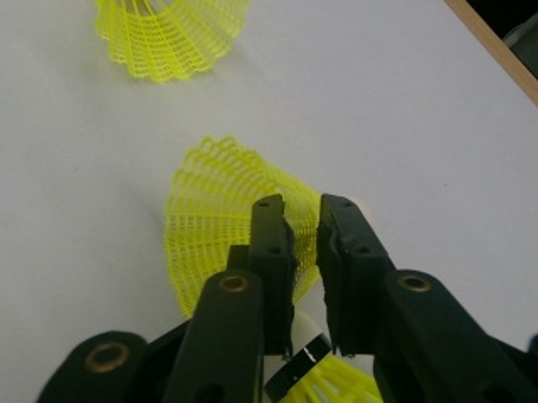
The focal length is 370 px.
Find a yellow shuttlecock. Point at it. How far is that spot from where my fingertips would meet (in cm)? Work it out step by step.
Where the fingertips would meet: pixel (298, 222), depth ≈ 11.2 cm
Yellow shuttlecock: pixel (168, 34), depth ≈ 17.2 cm
Forward = object depth - fingertip depth = 17.2 - 11.2 = 6.0 cm
Right of the fingertips ≈ -5.6 cm
Down from the fingertips ≈ -8.5 cm
Total distance = √(forward² + right² + down²) = √(6.0² + (-5.6)² + (-8.5)²) = 11.8 cm
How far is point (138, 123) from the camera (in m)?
0.15
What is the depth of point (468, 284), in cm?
18.8
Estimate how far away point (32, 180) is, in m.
0.13
